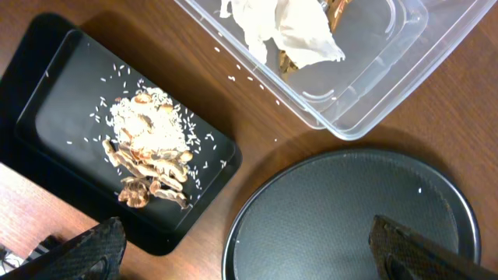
How far ahead of your fingertips is the shallow black tray @ (52, 86), counting only the way the gripper faces? [mm] Answer in a sentence. Answer: Along the tool axis, the shallow black tray @ (52, 86) sits beyond the tool tip by 242 millimetres.
How far should the hand move laterally to line up with the shallow black tray @ (52, 86)? [mm] Answer in a sentence. Answer: To be in line with the shallow black tray @ (52, 86), the fingertips should slide 248 millimetres to the left.
